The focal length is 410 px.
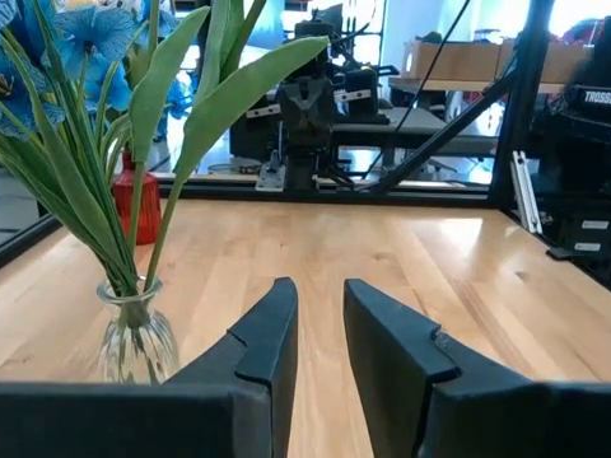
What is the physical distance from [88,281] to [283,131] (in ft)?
1.391

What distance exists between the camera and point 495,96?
0.702 meters

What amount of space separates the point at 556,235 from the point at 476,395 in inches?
33.65

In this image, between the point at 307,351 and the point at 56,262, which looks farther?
the point at 56,262

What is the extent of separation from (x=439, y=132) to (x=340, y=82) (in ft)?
0.812

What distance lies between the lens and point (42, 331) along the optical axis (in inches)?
13.77

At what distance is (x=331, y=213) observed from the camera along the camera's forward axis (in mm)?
714

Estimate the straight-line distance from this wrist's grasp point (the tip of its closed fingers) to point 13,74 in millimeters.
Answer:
139

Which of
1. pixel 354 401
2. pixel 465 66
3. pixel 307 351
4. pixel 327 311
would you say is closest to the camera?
pixel 354 401

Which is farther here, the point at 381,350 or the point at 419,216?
the point at 419,216

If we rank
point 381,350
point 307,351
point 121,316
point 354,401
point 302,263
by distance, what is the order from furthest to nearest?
point 302,263 > point 307,351 > point 354,401 > point 121,316 > point 381,350

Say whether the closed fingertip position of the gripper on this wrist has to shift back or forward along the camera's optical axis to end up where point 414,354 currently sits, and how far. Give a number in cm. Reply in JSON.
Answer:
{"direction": "back", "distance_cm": 4.3}

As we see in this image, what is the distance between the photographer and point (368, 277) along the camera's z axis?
0.502 metres

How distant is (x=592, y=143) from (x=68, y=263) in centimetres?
89.7

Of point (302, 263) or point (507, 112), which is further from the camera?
point (507, 112)

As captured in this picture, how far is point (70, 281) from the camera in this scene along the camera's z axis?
432 millimetres

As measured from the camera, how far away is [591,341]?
0.404 m

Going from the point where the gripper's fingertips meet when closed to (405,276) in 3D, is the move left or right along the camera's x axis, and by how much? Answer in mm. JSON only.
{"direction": "right", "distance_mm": 118}

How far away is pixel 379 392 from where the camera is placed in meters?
0.079

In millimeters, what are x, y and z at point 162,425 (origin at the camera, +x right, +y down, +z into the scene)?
(-12, 17, 34)

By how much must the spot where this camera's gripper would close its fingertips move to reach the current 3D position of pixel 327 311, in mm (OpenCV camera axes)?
(18, 63, 310)

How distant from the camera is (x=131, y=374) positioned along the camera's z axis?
249 mm

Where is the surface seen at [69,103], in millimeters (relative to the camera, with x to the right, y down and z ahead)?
(-97, -52, 164)

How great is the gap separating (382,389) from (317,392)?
246mm

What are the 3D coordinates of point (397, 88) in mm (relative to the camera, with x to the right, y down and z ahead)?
(546, -837, 2492)

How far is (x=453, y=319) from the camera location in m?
0.431

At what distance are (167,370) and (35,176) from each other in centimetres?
14.6
